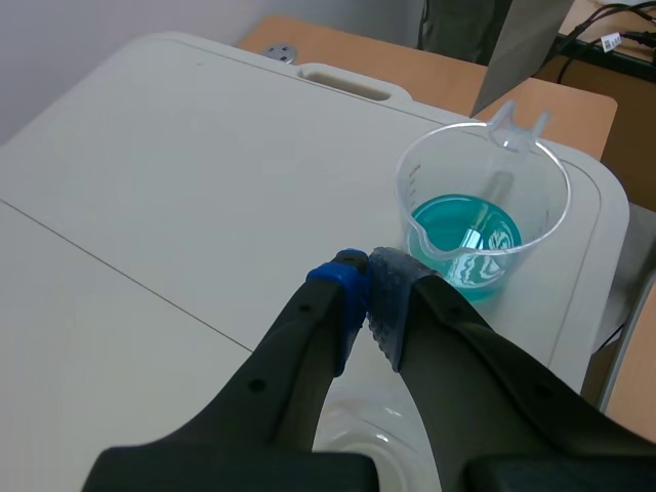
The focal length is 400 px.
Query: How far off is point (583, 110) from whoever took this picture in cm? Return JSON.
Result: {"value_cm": 64.7}
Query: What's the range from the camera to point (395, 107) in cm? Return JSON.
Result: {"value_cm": 39.4}
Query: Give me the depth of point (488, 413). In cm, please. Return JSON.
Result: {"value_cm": 6.4}
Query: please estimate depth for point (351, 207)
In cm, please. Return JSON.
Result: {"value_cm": 33.8}
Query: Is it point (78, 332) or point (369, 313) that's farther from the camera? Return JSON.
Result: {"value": "point (78, 332)"}
